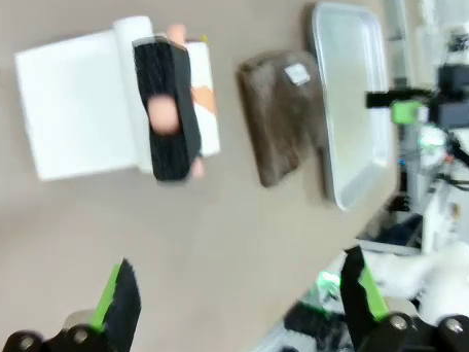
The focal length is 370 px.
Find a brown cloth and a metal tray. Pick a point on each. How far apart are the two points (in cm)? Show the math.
Brown cloth: at (284, 108), depth ≈ 48.2 cm
Metal tray: at (348, 41), depth ≈ 67.1 cm
Offset in the image plane ≈ 22.8 cm
Depth offset = 67.1 - 48.2 = 18.9 cm
Straight-line distance = √(offset in the image plane² + depth offset²) = √(22.8² + 18.9²) = 29.6 cm
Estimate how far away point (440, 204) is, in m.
1.979
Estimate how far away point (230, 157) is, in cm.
44.4
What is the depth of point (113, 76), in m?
0.260
